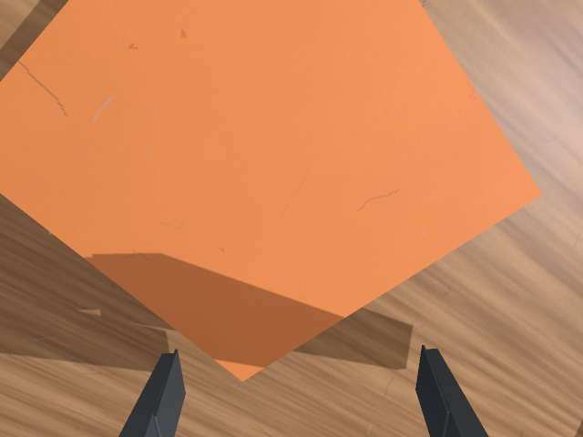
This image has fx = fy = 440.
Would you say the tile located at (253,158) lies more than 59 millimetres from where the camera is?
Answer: Yes
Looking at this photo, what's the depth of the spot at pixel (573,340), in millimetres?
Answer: 117
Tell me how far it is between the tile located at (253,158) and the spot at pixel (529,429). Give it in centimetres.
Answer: 12
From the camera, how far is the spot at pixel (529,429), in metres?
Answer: 0.13
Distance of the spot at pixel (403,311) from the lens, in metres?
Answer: 0.11
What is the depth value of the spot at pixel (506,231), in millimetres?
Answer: 101
